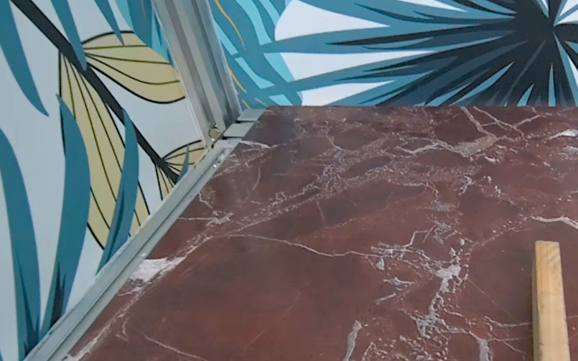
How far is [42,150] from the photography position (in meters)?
0.378

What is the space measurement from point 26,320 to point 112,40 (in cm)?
20.7

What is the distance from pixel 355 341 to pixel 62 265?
0.244 meters

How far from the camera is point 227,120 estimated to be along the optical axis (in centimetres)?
52.4

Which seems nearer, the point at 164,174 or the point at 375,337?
the point at 375,337

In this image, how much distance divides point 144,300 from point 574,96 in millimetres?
369

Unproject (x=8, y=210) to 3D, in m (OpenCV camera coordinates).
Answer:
(-0.169, 0.022, 0.354)

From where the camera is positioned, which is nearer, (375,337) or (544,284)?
(544,284)

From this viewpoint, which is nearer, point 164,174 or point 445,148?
point 445,148

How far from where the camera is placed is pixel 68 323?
0.316m

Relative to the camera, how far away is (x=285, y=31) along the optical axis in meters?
0.474

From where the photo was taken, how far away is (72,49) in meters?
0.404

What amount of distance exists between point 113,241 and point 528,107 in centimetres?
35.5

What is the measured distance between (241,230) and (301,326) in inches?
3.82

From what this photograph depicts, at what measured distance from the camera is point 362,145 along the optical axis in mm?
390

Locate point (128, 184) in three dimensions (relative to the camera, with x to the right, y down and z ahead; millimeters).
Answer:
(-126, 7, 448)

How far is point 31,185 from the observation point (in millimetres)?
369

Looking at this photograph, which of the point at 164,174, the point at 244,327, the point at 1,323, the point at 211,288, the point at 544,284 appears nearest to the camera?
the point at 544,284

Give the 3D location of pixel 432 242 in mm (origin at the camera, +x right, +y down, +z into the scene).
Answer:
(87, 35, 278)

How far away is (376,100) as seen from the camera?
1.543 feet

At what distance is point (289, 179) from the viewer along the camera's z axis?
0.374 metres

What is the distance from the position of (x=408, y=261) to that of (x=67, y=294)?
0.257 m

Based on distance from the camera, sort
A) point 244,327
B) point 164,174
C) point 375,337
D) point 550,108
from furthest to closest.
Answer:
1. point 164,174
2. point 550,108
3. point 244,327
4. point 375,337
